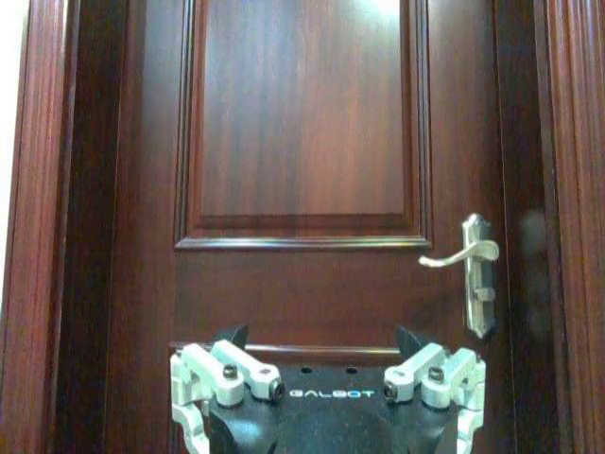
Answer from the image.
camera depth of the spot at pixel (116, 282): 0.55 metres
the spot at pixel (362, 190) camera depth: 0.53 metres
deeper object, the spot at pixel (574, 303) vs the spot at pixel (45, 334): The spot at pixel (45, 334)
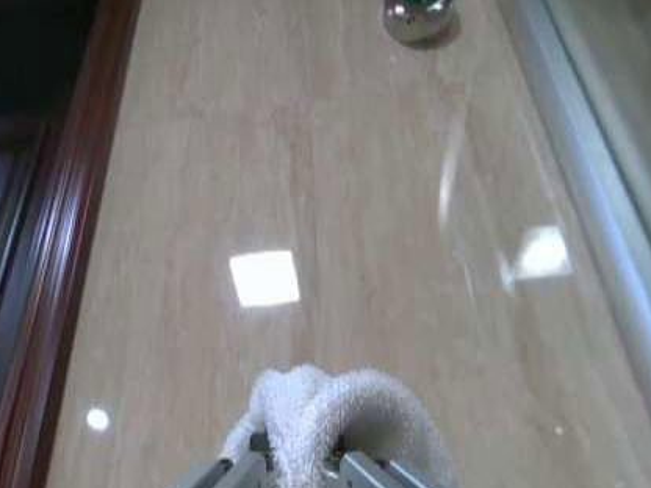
camera depth of the spot at pixel (201, 277): 0.43 metres
the spot at pixel (352, 14) camera depth: 0.57 metres
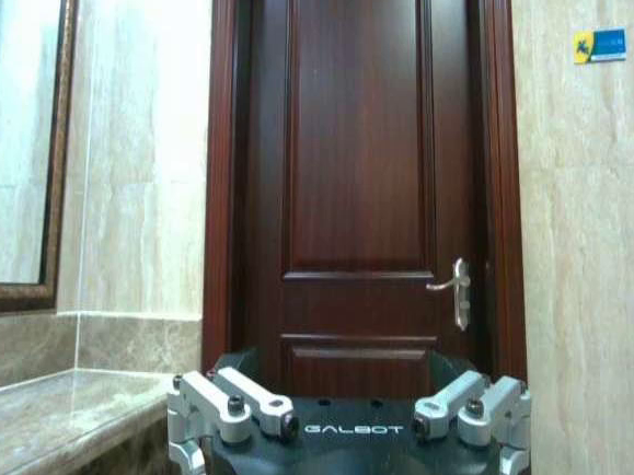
camera depth of the spot at pixel (596, 112): 0.90 metres
the spot at pixel (625, 281) camera depth: 0.85 metres
